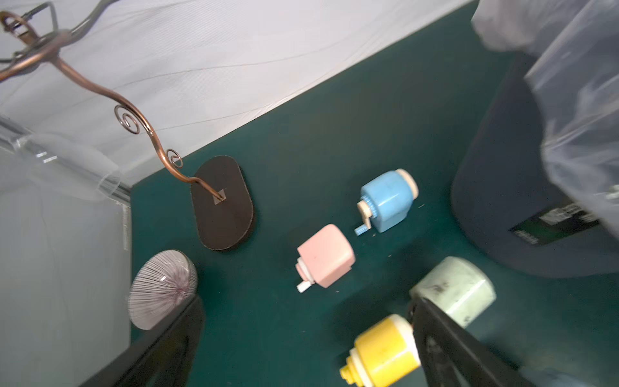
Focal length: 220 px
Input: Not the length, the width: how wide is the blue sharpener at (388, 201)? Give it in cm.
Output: 8.7 centimeters.
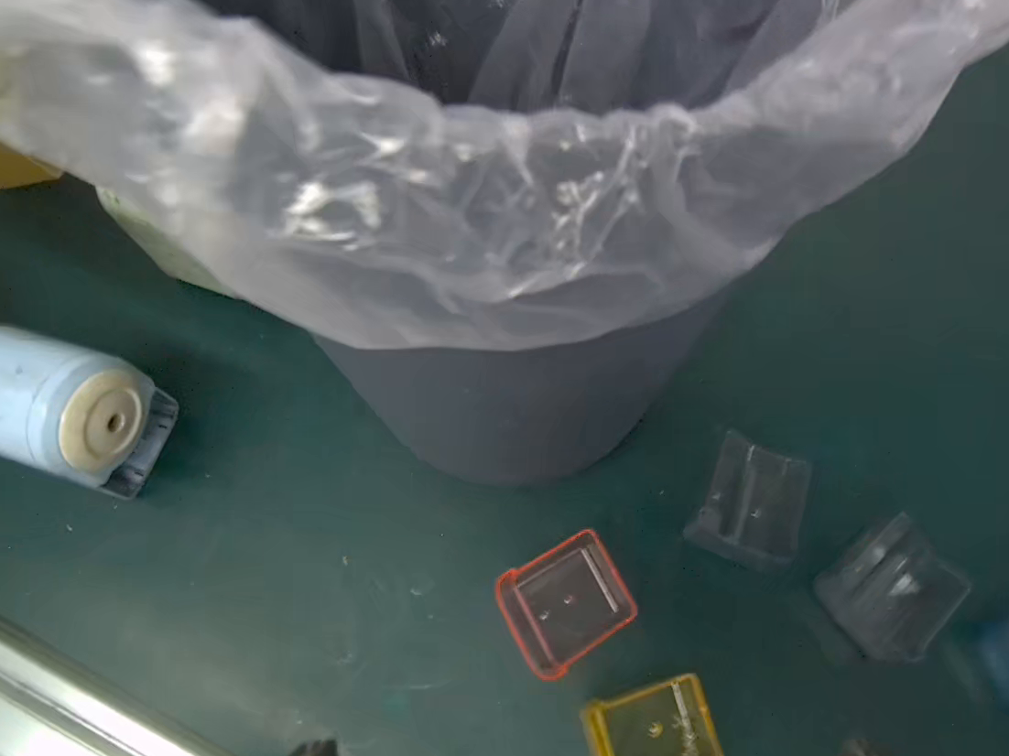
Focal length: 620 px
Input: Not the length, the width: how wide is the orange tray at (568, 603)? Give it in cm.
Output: 7.0 centimeters.
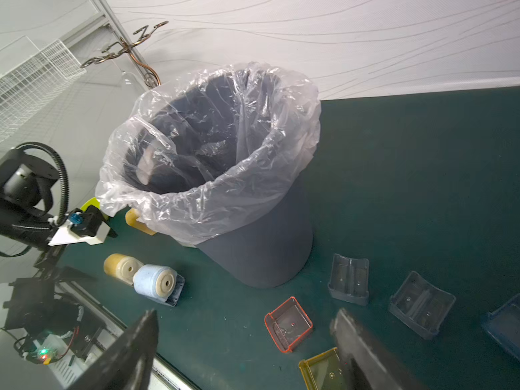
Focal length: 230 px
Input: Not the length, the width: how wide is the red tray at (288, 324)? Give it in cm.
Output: 6.8 centimeters.
